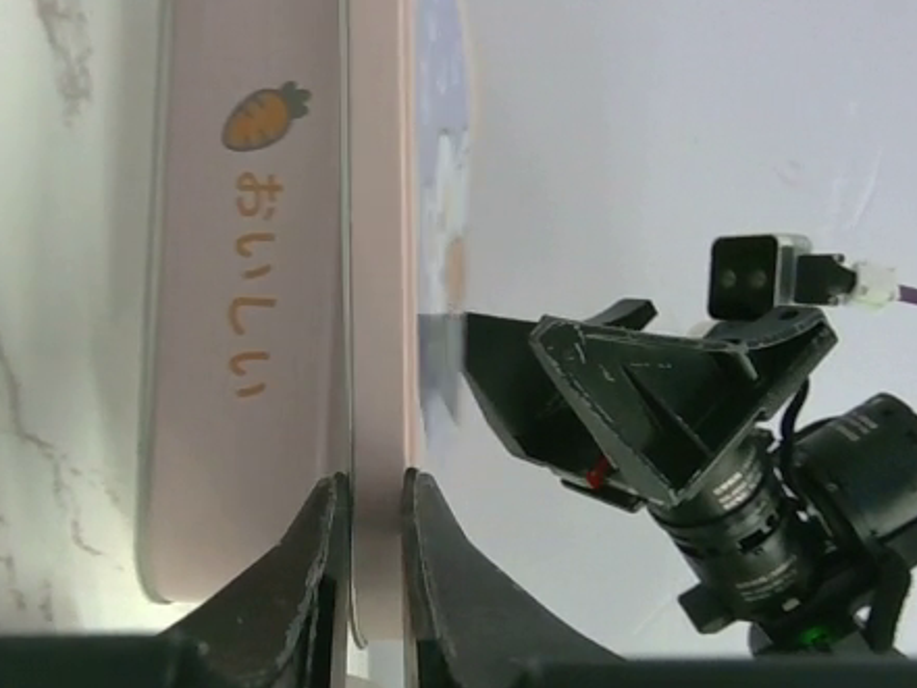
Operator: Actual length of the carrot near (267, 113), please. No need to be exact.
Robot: about 0.02 metres
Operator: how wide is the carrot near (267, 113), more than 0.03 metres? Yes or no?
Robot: no
